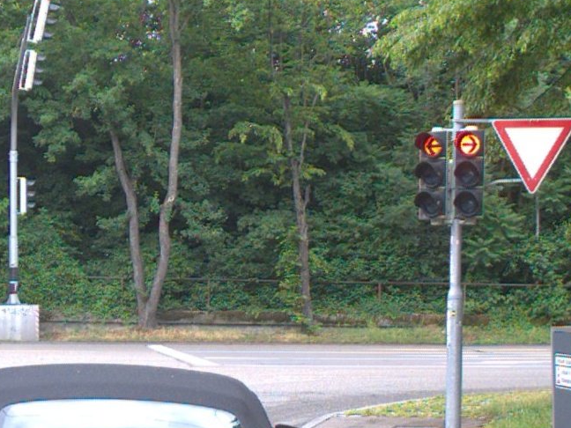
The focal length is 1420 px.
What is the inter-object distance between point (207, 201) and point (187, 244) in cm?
373

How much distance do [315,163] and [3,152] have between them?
973 cm

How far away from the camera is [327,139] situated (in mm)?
43247

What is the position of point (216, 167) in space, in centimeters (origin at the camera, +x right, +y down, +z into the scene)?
(-204, -130, 4227)

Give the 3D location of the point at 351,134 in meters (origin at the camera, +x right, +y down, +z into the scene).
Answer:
(1.84, -2.17, 41.73)

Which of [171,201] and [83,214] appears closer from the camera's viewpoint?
[171,201]

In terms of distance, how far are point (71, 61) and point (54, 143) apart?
2.48 m

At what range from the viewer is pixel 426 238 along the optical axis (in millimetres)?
42664

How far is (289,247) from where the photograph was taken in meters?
40.8

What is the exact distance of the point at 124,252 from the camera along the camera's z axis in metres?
41.2

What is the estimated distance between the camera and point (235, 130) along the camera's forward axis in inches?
1567

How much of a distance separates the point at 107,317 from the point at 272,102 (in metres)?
7.48

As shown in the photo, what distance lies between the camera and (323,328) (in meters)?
40.9

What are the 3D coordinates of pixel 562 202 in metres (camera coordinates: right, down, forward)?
(8.02, -0.28, 43.28)

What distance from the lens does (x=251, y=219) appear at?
4147 cm

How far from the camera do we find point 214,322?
40918mm

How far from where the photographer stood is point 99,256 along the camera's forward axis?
1714 inches

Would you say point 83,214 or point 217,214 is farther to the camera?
point 83,214

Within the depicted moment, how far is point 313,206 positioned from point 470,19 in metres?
29.1

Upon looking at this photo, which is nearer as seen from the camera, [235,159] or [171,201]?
[171,201]

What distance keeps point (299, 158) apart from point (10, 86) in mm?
8324
